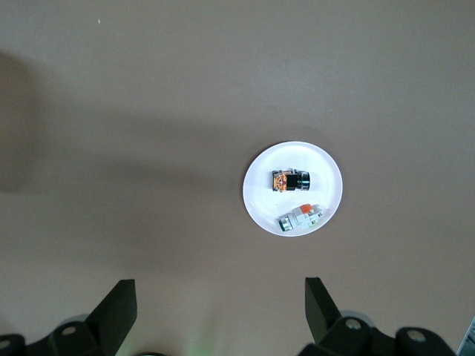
In 3D, how far are the fingertips from the white plate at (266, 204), in mm? 395
